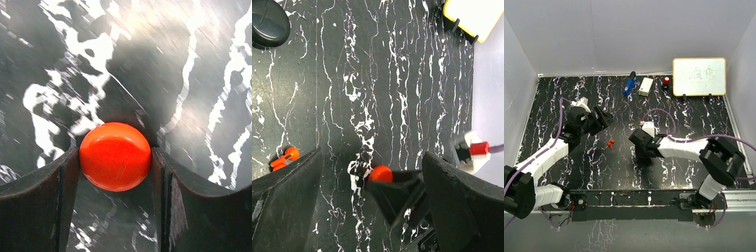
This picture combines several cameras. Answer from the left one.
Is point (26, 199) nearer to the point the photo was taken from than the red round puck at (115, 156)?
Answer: Yes.
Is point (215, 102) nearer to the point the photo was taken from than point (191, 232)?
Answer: No.
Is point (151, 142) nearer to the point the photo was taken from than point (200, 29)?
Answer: No.
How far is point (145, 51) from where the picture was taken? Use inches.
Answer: 5.1 inches.
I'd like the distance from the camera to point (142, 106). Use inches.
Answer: 5.6 inches.
